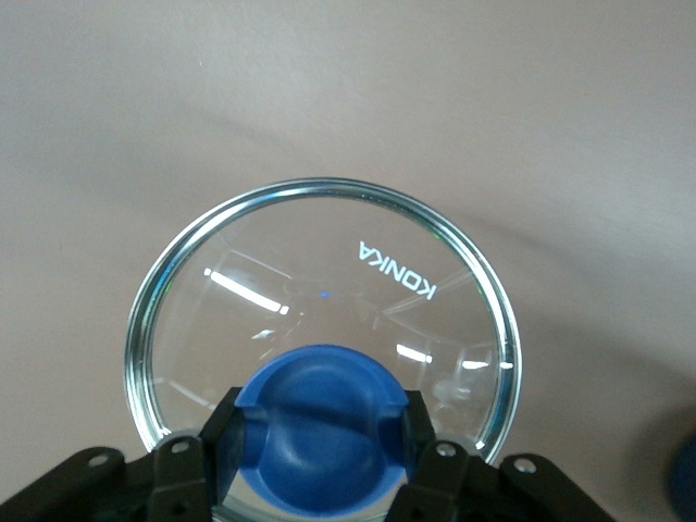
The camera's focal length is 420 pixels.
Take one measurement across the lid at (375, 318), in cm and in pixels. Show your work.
Actual size ≈ 16.1 cm
Opposite edges: (131, 310), (515, 323)
Size in the image = √((515 - 131)² + (323 - 310)²) = 384 px
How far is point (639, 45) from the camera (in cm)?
33.2
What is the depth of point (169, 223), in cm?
43.1
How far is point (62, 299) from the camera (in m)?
0.475
